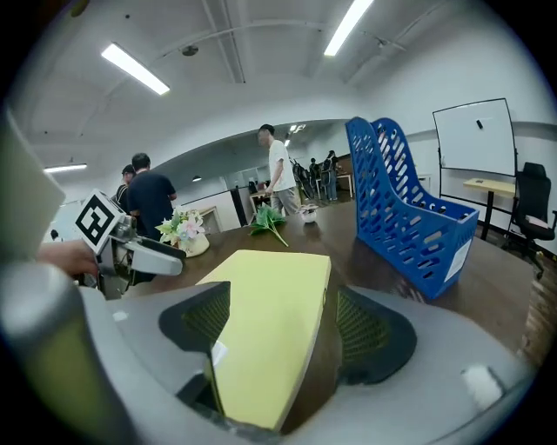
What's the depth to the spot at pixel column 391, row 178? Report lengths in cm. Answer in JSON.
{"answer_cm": 25.2}
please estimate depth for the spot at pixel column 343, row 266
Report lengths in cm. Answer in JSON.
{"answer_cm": 25.5}
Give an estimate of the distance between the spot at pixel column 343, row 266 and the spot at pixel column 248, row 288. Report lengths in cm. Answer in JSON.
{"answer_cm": 19.5}
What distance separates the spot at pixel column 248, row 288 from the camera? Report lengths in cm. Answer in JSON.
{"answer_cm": 19.8}
